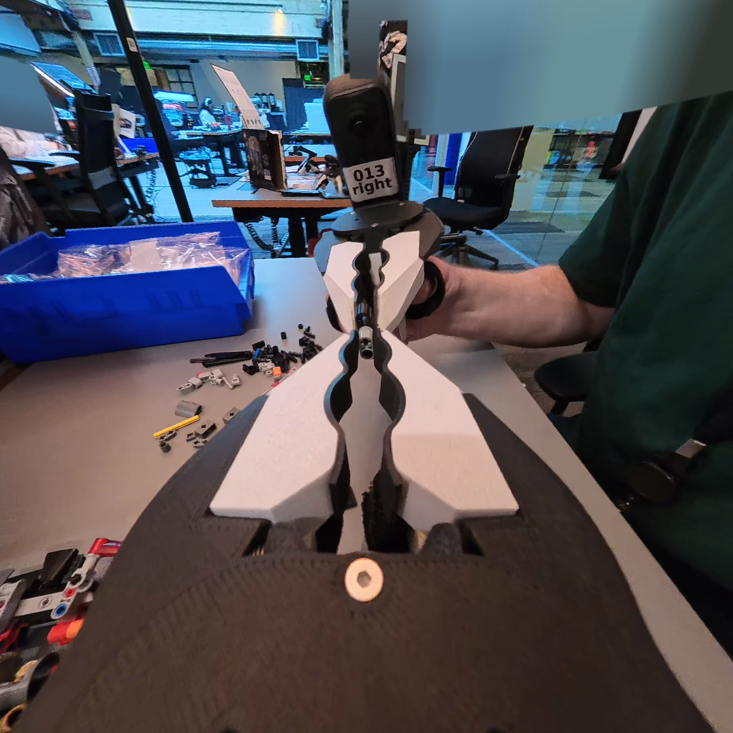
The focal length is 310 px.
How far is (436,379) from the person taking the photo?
101mm

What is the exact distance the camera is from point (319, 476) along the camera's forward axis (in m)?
0.07

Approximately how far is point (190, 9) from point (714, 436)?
24.794ft

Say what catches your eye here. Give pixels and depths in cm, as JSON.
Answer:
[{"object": "blue bin", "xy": [118, 293], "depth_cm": 34.6}, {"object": "grey table", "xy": [79, 456], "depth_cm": 27.3}]

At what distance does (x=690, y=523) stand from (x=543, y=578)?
0.26m

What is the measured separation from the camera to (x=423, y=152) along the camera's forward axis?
4999 millimetres

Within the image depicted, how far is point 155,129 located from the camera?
117.2cm

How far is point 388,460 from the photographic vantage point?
7.4cm

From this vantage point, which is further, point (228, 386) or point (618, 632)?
point (228, 386)

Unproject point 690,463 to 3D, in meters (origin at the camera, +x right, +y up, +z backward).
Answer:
(0.226, -0.068, -0.214)

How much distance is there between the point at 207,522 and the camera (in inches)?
2.41

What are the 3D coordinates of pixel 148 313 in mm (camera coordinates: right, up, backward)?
(-263, 64, -371)

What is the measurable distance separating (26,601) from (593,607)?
272 mm

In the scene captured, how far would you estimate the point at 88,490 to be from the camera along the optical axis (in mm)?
249

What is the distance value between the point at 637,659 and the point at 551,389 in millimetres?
446

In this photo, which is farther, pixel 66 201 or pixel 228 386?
pixel 66 201

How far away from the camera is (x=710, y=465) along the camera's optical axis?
0.668 feet

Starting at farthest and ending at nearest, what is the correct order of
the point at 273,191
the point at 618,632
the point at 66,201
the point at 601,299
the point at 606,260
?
1. the point at 66,201
2. the point at 273,191
3. the point at 601,299
4. the point at 606,260
5. the point at 618,632
